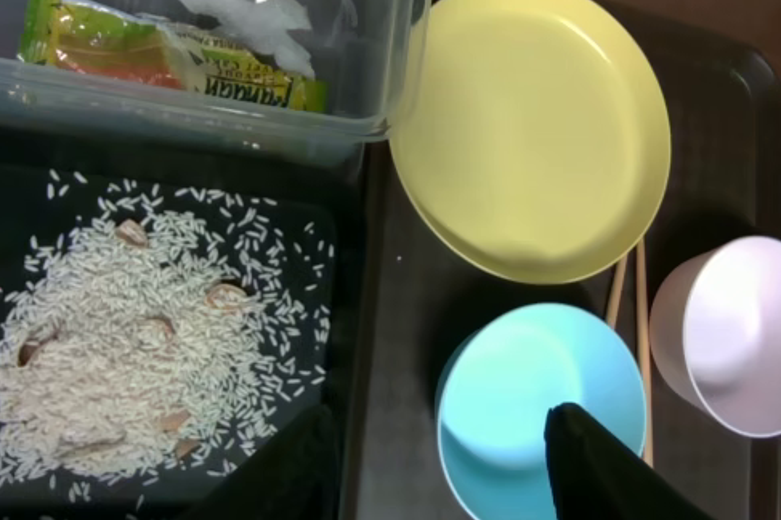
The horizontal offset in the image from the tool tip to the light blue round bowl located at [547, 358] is 6.7 cm to the right.
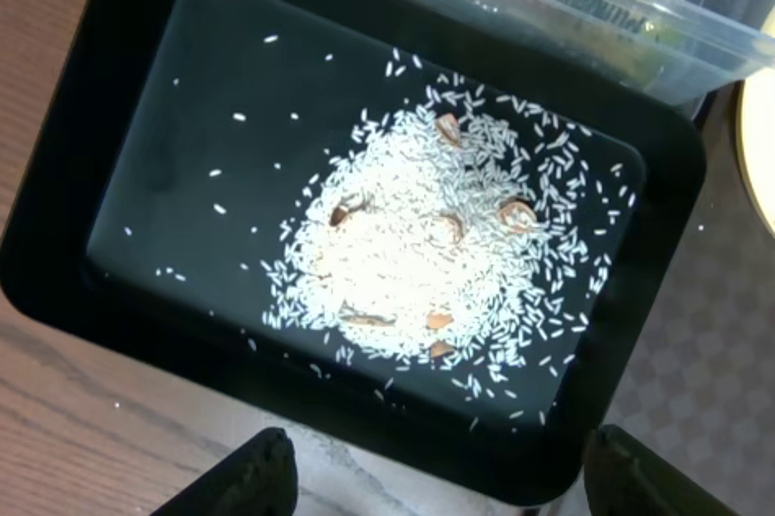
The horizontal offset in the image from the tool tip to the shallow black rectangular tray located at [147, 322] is 14.3 cm to the left.
